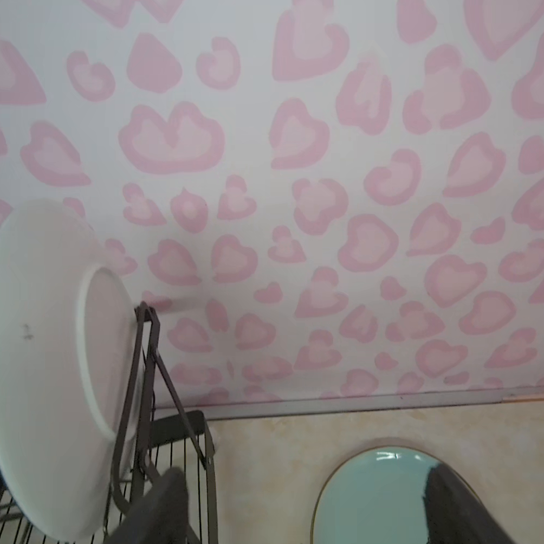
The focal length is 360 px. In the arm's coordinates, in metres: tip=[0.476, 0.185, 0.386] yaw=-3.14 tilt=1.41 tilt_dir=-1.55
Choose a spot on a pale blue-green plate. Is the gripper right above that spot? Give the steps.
Pale blue-green plate: pixel (370, 515)
Spot straight below the gripper: below the image
Gap right in the image ≈ 0.044 m
Gap up in the image ≈ 0.151 m
Image right, in the arm's axes = (cos(yaw), sin(yaw)) = (cos(-3.14), sin(-3.14)) = (-1.000, -0.002)
Image up, in the arm's axes = (-sin(yaw), cos(yaw)) = (0.002, -1.000)
Move = gap right · image right + gap up · image up = 0.044 · (-1.000, -0.002) + 0.151 · (0.002, -1.000) = (-0.044, -0.151) m
New position = tip + move = (0.476, 0.185) + (-0.044, -0.151) = (0.432, 0.034) m
Length of the move = √((-0.044)² + (-0.151)²) = 0.157 m
Lined up (within 0.02 m)? 0.157 ≥ 0.02, so no
